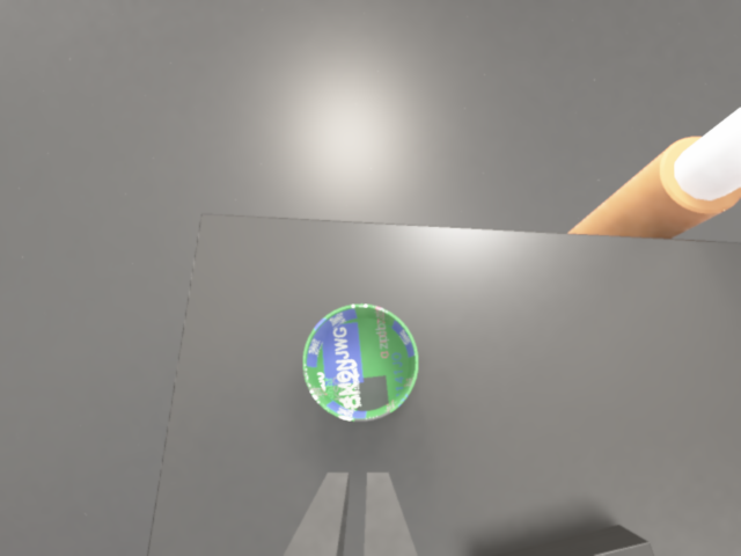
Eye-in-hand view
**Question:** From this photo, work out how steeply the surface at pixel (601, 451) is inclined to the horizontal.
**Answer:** roughly 0 degrees

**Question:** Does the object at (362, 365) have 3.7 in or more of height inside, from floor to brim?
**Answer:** no

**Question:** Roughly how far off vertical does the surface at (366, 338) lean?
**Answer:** roughly 90 degrees

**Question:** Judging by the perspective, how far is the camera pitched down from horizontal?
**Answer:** roughly 77 degrees

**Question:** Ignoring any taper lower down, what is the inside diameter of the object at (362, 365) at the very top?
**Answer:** roughly 4.1 in

